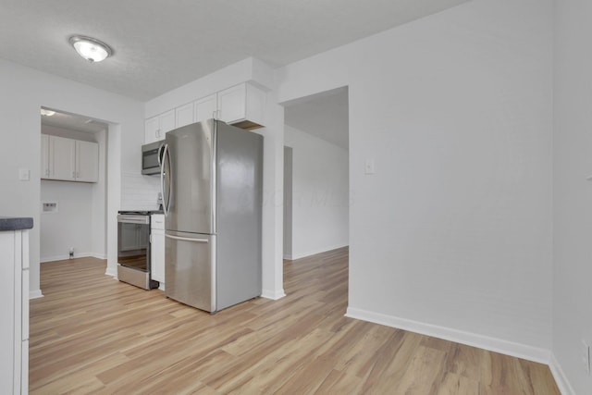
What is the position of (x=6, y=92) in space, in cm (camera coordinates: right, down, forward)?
(-288, -104, 287)

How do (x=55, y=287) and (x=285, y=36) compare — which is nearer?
(x=285, y=36)

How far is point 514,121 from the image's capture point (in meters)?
1.85

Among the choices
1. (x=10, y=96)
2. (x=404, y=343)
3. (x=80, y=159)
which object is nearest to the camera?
(x=404, y=343)

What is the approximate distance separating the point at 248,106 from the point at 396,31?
144 centimetres

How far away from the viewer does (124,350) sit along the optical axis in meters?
1.89

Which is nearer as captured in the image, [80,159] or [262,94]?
[262,94]

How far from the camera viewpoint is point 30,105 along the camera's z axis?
3.02 meters

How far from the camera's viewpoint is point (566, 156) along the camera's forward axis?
59.7 inches

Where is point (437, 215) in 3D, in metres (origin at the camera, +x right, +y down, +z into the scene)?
(1.04, 0.13, 2.10)

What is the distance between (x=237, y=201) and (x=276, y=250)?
66cm

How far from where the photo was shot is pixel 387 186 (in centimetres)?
232

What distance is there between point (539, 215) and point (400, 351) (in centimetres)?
122

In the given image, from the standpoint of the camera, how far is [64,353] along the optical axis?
184 centimetres

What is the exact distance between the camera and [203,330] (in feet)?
7.17

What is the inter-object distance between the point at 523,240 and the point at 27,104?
4553mm

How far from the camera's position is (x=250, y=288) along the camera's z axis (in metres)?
2.87

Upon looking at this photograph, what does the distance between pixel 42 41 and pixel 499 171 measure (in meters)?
3.82

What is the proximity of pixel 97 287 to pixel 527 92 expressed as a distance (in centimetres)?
438

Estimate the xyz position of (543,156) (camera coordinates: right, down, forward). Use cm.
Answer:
(152, -25, 177)

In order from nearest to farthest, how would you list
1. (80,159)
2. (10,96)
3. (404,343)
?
(404,343) < (10,96) < (80,159)

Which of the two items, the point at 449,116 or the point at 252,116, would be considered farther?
the point at 252,116

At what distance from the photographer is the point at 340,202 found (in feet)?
22.1
